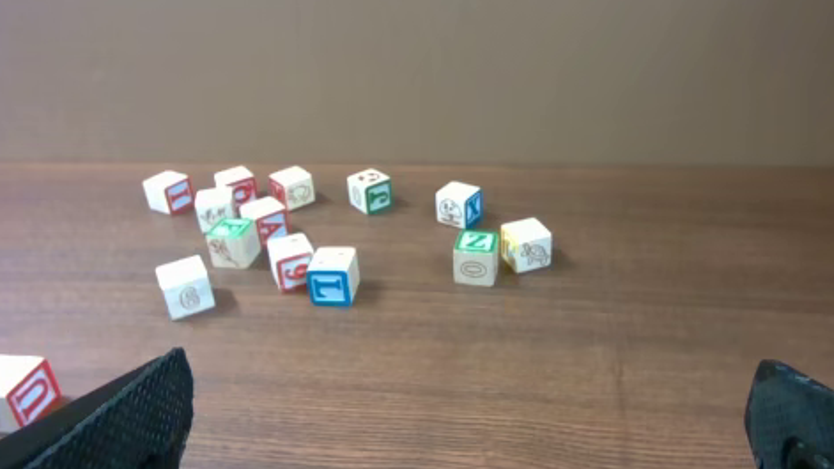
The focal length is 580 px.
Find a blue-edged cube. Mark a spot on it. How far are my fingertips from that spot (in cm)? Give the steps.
Where the fingertips would meet: pixel (469, 388), depth ≈ 9.5 cm
Blue-edged cube: pixel (332, 269), depth ≈ 40.8 cm
Forward = object depth − fingertip depth = 40.8 − 9.5 = 31.3 cm
Right of the fingertips ≈ -9.8 cm
Down from the fingertips ≈ 3.1 cm
Straight-line distance = √(forward² + right² + down²) = √(31.3² + (-9.8)² + 3.1²) = 32.9 cm
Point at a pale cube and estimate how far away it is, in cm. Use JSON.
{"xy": [9, 392], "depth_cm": 30.7}
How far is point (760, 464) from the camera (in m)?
0.091
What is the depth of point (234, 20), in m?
0.592
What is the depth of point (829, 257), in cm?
46.2
